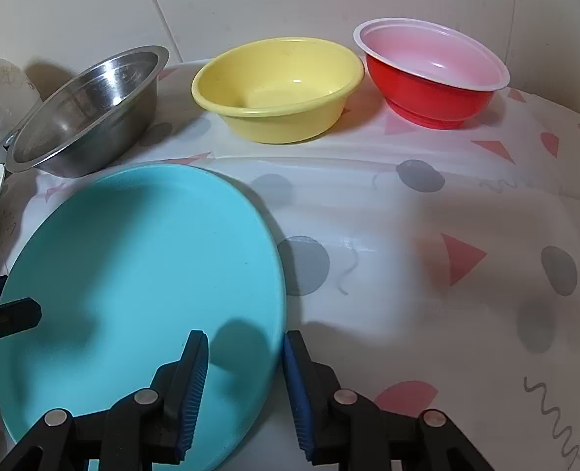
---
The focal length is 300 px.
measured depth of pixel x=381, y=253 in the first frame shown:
146 mm
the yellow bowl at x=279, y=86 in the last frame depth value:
228 mm
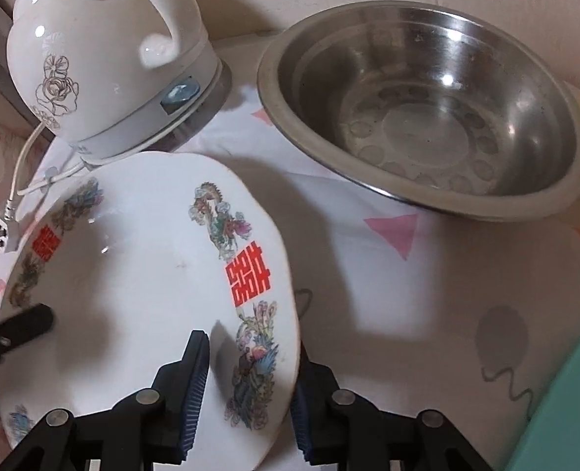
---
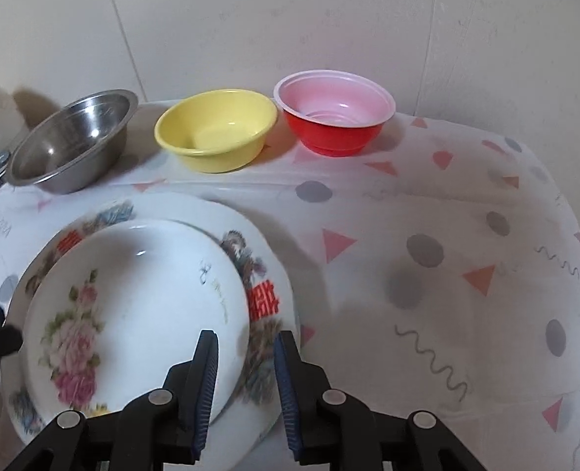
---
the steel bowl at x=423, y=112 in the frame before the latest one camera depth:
168 mm
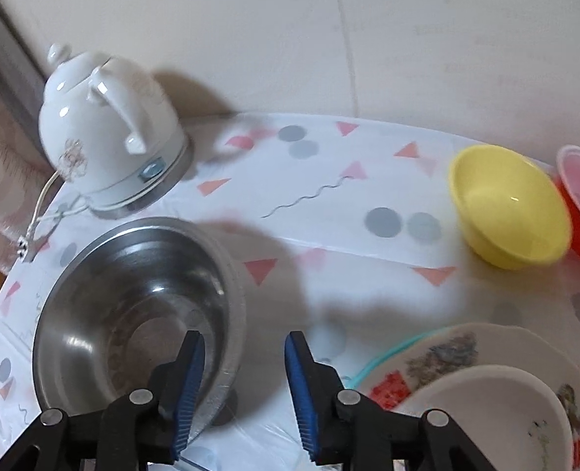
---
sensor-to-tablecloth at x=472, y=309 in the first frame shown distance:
125 mm
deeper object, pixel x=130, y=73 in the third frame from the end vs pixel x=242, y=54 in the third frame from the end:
Pixel x=242, y=54 in the third frame from the end
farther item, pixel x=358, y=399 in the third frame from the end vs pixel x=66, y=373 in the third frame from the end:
Pixel x=66, y=373 in the third frame from the end
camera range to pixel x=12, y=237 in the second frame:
192 mm
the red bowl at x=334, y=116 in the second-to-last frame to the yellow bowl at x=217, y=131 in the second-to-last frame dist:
126 mm
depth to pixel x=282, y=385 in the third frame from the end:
84 mm
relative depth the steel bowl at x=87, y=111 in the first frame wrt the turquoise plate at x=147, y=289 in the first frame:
104 mm
